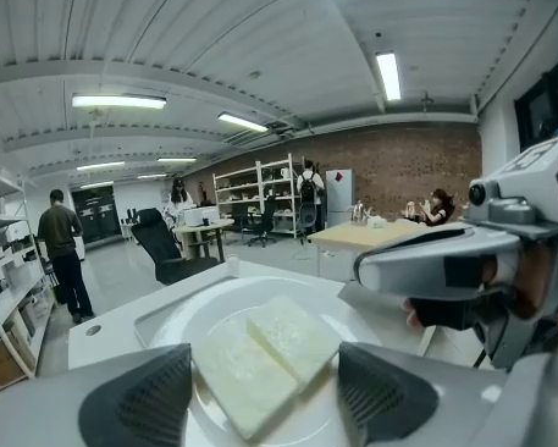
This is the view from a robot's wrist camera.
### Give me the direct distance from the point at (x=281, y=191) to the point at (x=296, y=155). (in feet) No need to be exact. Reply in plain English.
Straight-line distance, the point at (x=281, y=191) to the point at (x=296, y=155): 3 feet.

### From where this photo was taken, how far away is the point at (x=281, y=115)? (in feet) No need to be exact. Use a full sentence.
The point at (x=281, y=115) sits 10 feet from the camera.

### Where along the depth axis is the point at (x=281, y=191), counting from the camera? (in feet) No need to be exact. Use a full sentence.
The distance between the lens and the point at (x=281, y=191) is 13 feet.

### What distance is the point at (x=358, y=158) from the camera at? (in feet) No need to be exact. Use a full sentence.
Along the camera's viewing axis, the point at (x=358, y=158) is 11 feet out.

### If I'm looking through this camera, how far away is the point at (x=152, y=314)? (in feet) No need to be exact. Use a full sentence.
Measured from the camera, the point at (x=152, y=314) is 1 foot away.

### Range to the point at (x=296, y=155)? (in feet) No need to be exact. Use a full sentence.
From the viewpoint of this photo, the point at (x=296, y=155) is 13 feet away.

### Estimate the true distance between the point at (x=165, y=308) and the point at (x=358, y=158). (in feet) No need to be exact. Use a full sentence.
The straight-line distance between the point at (x=165, y=308) and the point at (x=358, y=158) is 12 feet.

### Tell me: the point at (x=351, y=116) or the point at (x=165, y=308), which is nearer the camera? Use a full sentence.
In the comparison between the point at (x=351, y=116) and the point at (x=165, y=308), the closer to the camera is the point at (x=165, y=308).

